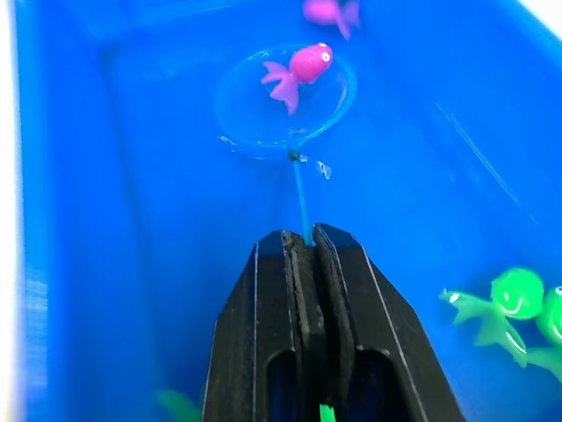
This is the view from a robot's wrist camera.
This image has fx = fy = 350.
Q1. the depth at point (x=271, y=240)? Use cm.
A1. About 8.1 cm

Q2. What's the distance between point (x=298, y=266) and point (x=485, y=165)? Use cm.
A2. About 13.5 cm

Q3. the camera and point (x=298, y=266) less than 3 cm apart? True or false?
A3. False

Q4. Checking: how far is point (x=485, y=165) from my camera right now? Use cm.
A4. About 16.3 cm

Q5. What's nearer the camera in this picture, point (x=385, y=326) or point (x=544, y=329)?
A5. Point (x=385, y=326)

Q6. How far off is point (x=129, y=74) from whoever took this picture? Use cm.
A6. About 19.4 cm

